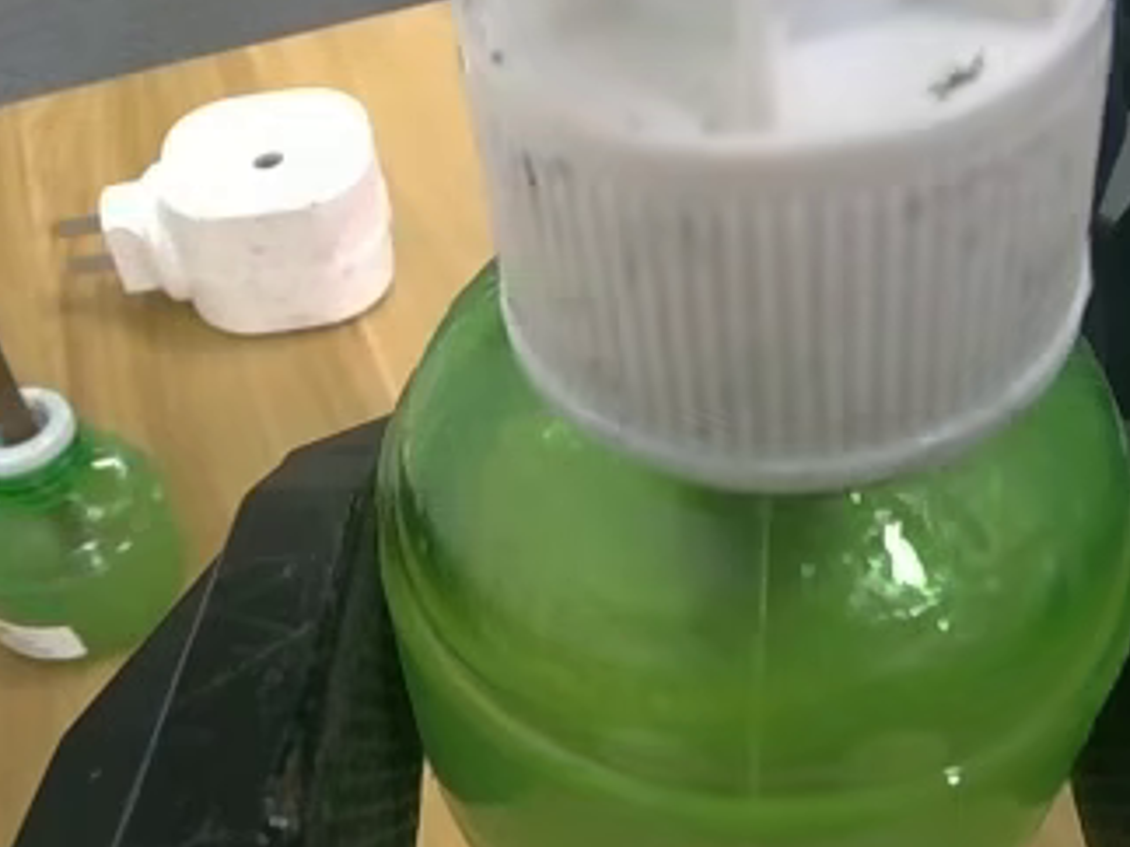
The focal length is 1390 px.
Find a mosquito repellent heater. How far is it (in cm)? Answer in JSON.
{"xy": [253, 208], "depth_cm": 35.0}
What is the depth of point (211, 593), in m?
0.069
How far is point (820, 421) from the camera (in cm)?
5.5
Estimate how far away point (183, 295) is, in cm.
37.4
